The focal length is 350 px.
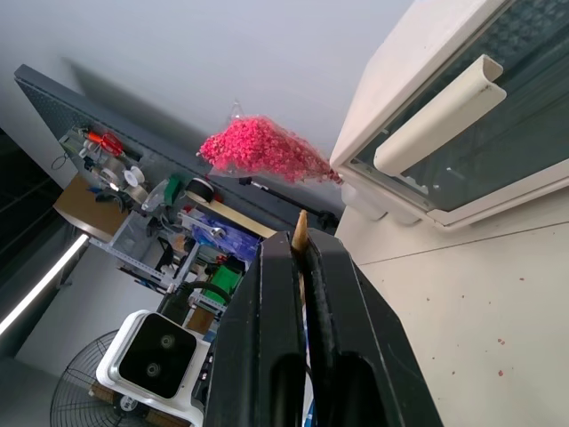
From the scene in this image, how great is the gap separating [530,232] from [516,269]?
0.04 metres

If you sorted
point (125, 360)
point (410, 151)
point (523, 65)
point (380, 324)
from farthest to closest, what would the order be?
point (410, 151)
point (523, 65)
point (125, 360)
point (380, 324)

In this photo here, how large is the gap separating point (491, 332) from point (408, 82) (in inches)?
9.08

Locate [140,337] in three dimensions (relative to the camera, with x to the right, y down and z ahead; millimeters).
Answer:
(-83, 77, 213)

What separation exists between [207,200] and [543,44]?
0.86 metres

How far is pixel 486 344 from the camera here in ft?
1.00

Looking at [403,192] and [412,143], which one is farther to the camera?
[403,192]

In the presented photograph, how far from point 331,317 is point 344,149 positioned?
355 mm

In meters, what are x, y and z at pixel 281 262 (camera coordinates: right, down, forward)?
(0.001, 0.011, 0.075)

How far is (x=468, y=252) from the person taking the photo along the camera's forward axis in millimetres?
395

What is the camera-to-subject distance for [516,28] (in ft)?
0.77

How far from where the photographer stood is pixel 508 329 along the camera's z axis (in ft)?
0.96

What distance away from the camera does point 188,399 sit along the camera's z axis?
22.0 cm

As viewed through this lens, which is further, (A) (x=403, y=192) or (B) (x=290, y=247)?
(A) (x=403, y=192)

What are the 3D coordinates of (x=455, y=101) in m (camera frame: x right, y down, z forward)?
(0.126, -0.078, 0.248)

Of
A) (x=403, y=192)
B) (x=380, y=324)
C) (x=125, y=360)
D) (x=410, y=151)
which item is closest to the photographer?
(x=380, y=324)

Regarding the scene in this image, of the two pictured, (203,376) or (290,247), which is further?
(203,376)

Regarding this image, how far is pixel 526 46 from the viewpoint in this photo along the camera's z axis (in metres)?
0.24

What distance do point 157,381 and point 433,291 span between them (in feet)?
1.09

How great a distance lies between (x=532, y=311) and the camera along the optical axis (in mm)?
283

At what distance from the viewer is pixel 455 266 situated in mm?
403

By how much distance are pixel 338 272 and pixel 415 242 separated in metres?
0.48

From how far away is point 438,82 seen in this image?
0.914ft
